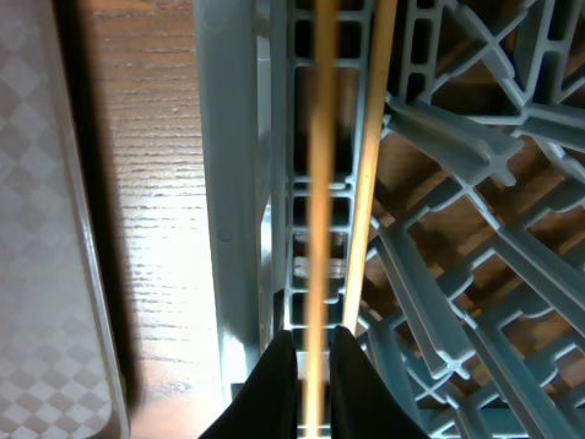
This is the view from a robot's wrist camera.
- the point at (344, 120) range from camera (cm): 16
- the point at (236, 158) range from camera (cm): 8
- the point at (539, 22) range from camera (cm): 14
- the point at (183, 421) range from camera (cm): 24
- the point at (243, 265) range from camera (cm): 9
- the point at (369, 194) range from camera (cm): 16
